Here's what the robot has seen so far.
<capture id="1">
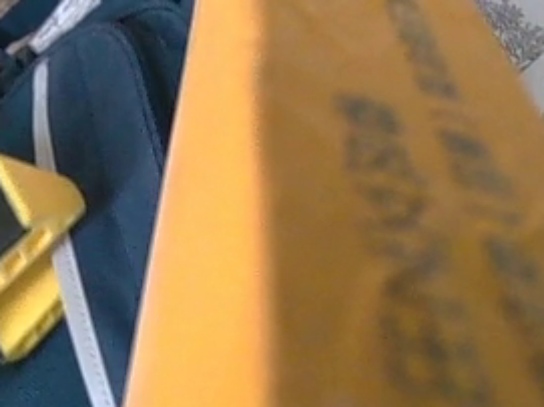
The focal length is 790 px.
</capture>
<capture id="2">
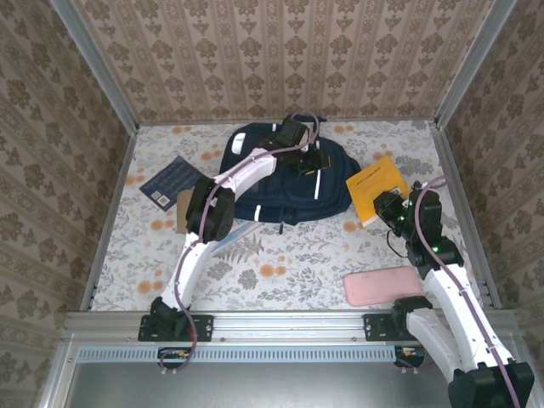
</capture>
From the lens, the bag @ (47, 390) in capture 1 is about 33 cm away.
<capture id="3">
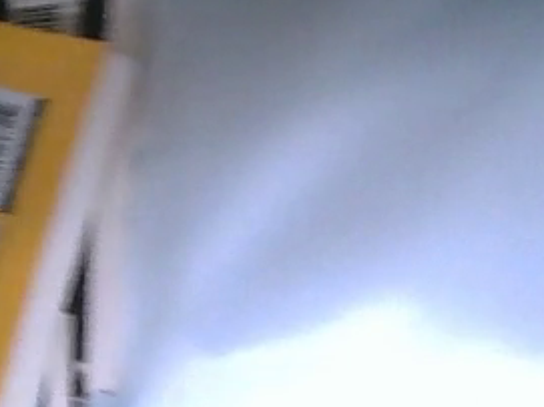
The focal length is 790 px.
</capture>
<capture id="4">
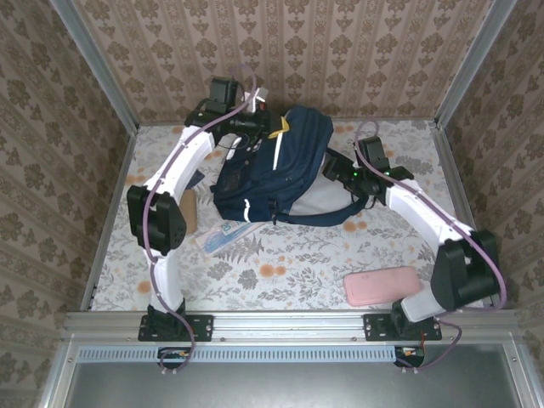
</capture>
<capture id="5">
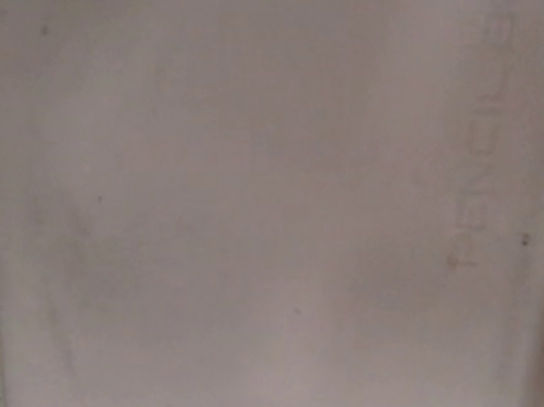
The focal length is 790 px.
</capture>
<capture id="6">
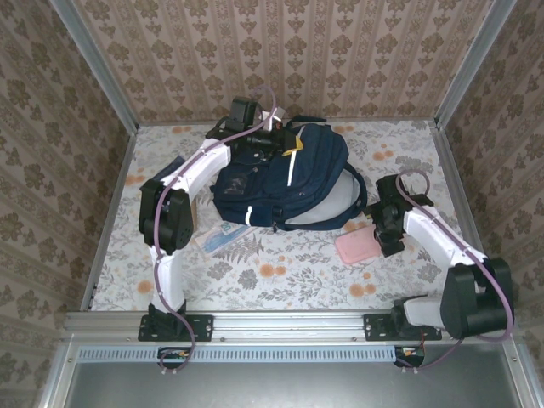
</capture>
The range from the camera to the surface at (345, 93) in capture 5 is 10 cm.
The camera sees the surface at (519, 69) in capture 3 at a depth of 20 cm.
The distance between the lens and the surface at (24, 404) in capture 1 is 34 cm.
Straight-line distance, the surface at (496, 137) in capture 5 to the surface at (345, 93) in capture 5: 2 cm.
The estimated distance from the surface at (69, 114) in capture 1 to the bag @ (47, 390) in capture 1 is 13 cm.
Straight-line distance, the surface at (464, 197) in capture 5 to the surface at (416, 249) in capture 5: 1 cm.
